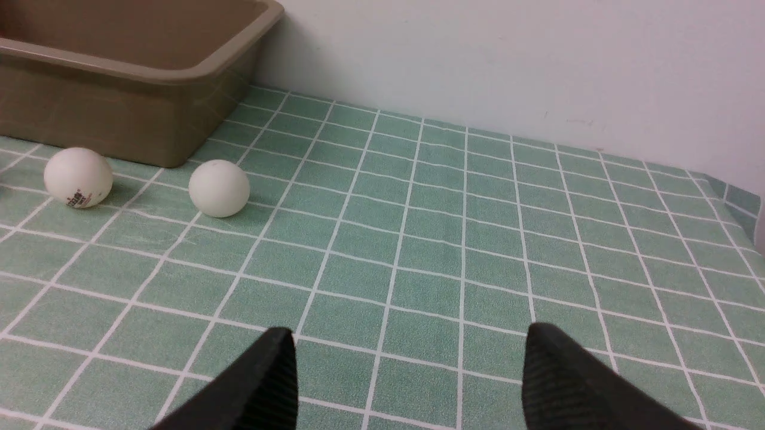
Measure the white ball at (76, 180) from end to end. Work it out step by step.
Physical size ≈ 3.8 cm
Edge pixels: (64, 202), (93, 151)
Apparent size = sqrt((93 - 64)^2 + (202 - 151)^2) = 59 px
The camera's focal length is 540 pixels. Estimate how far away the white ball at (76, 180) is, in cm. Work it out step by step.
Depth = focal length * physical size / apparent size = 540 * 3.8 / 59 = 34.8 cm
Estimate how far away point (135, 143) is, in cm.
40.8
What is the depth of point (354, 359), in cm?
30.5
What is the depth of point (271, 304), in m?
0.33
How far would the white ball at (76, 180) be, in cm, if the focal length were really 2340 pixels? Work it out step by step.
Depth = focal length * physical size / apparent size = 2340 * 3.8 / 59 = 150.7 cm
